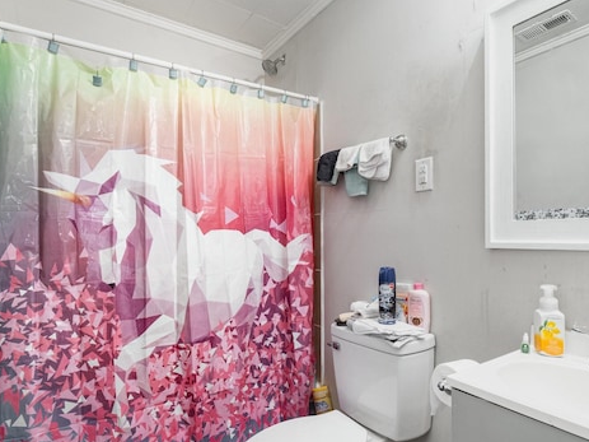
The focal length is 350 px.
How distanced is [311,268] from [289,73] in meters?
1.25

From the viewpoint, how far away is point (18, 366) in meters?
1.30

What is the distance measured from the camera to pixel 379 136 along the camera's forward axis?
1549 millimetres

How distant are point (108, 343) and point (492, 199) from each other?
59.5 inches

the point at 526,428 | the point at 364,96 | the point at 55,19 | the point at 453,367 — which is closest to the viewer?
the point at 526,428

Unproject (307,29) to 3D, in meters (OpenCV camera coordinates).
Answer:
(0.09, -1.10, 2.08)

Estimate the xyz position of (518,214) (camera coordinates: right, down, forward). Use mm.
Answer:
(693, -20, 1014)

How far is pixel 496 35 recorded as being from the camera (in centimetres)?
108

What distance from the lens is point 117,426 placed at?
4.59 feet

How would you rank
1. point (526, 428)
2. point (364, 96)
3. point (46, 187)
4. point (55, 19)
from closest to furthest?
point (526, 428) → point (46, 187) → point (364, 96) → point (55, 19)

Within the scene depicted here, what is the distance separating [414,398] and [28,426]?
1.38m

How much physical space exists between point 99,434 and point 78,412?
125mm

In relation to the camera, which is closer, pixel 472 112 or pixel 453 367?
pixel 453 367

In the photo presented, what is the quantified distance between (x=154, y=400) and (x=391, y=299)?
3.47ft

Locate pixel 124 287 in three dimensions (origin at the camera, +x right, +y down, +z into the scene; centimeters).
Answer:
(-67, 27, 145)

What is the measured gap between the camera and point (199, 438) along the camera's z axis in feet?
4.99

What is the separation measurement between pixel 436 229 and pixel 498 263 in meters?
0.26

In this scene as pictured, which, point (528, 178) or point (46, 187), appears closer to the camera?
point (528, 178)

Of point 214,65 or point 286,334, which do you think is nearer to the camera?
point 286,334

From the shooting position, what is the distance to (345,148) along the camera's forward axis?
5.56ft

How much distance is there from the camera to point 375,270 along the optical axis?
1.55 m

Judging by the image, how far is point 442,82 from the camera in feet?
4.17

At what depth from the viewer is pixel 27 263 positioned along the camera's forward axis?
1.34m
